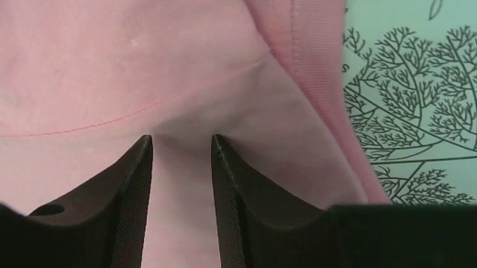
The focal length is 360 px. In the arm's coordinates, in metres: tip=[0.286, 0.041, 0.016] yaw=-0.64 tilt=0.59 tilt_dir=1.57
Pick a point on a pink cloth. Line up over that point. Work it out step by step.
Pink cloth: pixel (79, 14)
Spot straight below the gripper: (186, 136)
Gap right in the picture ≈ -0.046 m
Gap up in the picture ≈ 0.049 m
Picture right, in the arm's axes = (cos(yaw), sin(yaw)) = (cos(-0.64), sin(-0.64)) = (0.802, -0.597)
Picture up, in the arm's axes = (-sin(yaw), cos(yaw)) = (0.597, 0.802)
Move = gap right × picture right + gap up × picture up = -0.046 × (0.802, -0.597) + 0.049 × (0.597, 0.802) = (-0.008, 0.067) m
Target = tip + move = (0.286, 0.041) + (-0.008, 0.067) = (0.278, 0.108) m
Length of the move = √((-0.008)² + 0.067²) = 0.067 m
Lined up already (within 0.02 m)? 0.067 ≥ 0.02, so no
